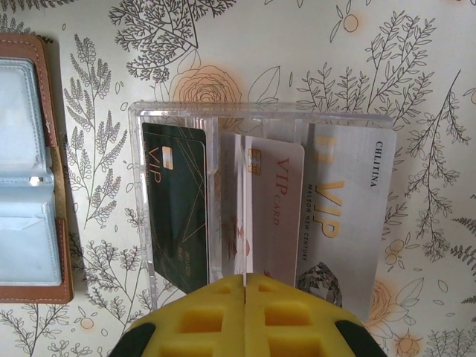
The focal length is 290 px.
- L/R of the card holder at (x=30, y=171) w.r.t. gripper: Left
